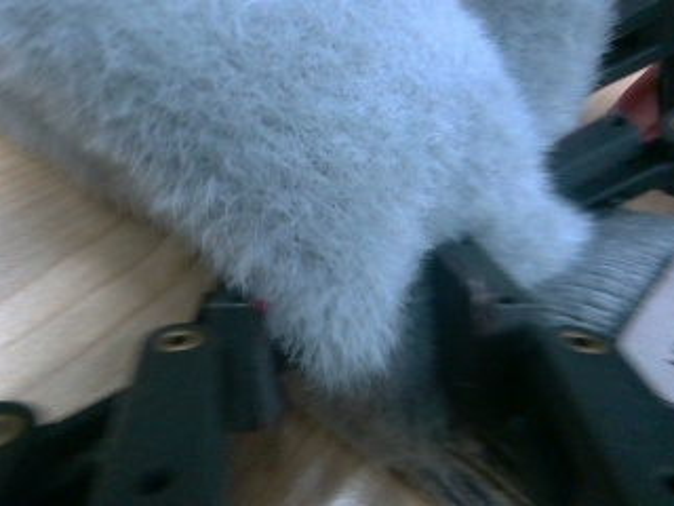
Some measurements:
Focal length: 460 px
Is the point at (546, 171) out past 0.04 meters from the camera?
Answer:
yes
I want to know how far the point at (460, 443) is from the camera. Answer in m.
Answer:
0.081 meters
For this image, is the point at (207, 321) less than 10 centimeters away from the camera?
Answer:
yes
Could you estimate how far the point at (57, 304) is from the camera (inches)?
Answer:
3.6 inches
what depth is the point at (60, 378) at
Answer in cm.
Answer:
8.7 centimeters
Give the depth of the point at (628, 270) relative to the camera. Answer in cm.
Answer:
9.0 centimeters
